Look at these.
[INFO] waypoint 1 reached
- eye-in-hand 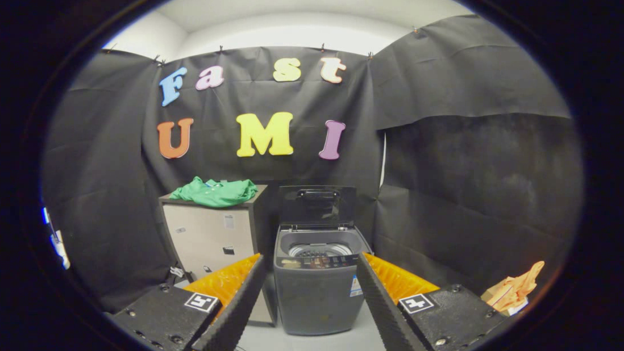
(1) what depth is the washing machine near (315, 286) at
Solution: 53.3 centimeters.
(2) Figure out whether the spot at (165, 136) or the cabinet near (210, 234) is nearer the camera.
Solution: The cabinet near (210, 234).
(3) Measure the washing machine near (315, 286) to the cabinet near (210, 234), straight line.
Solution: 42.3 centimeters.
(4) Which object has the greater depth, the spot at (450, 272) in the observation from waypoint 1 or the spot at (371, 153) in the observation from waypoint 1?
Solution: The spot at (371, 153) in the observation from waypoint 1.
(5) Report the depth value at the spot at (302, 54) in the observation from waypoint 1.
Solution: 106.7 centimeters.
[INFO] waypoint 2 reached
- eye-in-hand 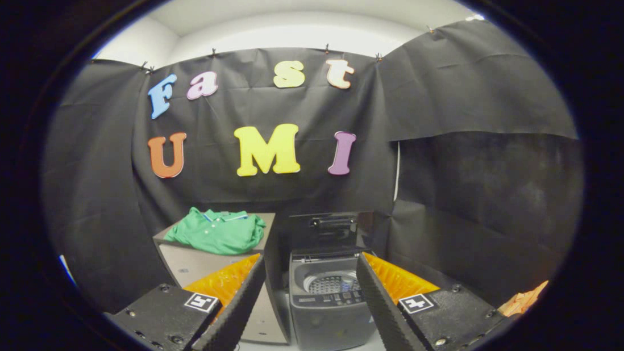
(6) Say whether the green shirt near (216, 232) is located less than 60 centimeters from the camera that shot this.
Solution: Yes.
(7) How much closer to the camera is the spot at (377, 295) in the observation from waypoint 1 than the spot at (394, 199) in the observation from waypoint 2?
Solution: 98.6 centimeters.
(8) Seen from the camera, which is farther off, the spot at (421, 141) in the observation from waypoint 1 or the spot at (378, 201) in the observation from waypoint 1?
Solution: The spot at (378, 201) in the observation from waypoint 1.
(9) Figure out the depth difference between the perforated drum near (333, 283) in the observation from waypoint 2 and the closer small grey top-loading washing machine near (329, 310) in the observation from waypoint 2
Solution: 20.9 centimeters.
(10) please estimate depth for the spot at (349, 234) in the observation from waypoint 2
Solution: 72.4 centimeters.
